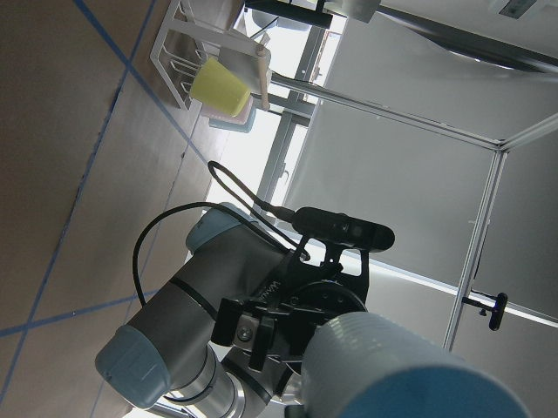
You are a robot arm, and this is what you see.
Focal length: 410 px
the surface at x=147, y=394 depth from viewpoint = 0.422 m.
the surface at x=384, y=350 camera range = 0.137 m.
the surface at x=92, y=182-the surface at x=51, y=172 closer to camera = The surface at x=51, y=172.
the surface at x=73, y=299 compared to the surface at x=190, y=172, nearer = The surface at x=73, y=299.
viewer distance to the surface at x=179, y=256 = 1.260 m.
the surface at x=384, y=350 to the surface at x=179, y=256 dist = 1.180 m.
